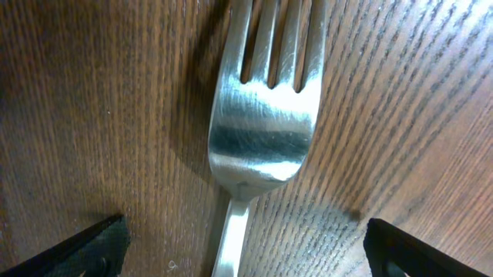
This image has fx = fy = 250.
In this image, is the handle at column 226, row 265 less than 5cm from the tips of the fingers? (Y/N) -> Y
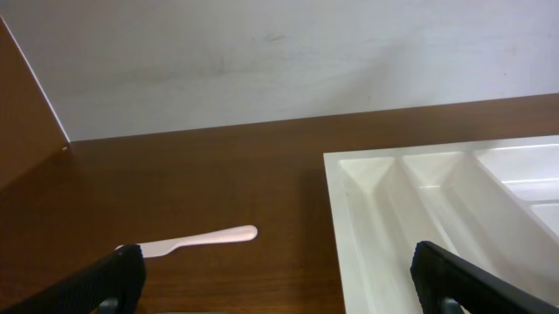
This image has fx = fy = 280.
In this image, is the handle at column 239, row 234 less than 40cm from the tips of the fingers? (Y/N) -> Y
